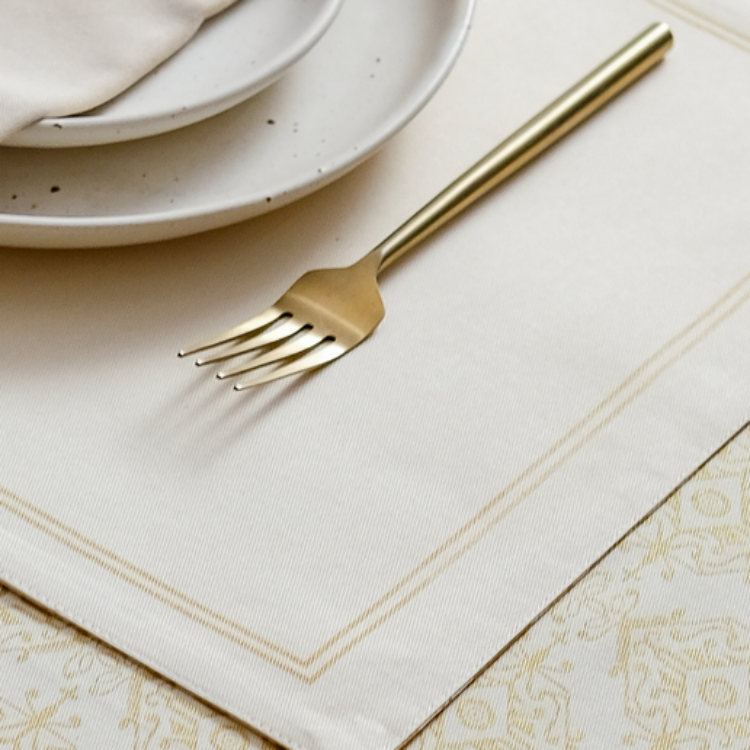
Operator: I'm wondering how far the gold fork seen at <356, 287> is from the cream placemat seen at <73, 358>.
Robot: 8.2 cm
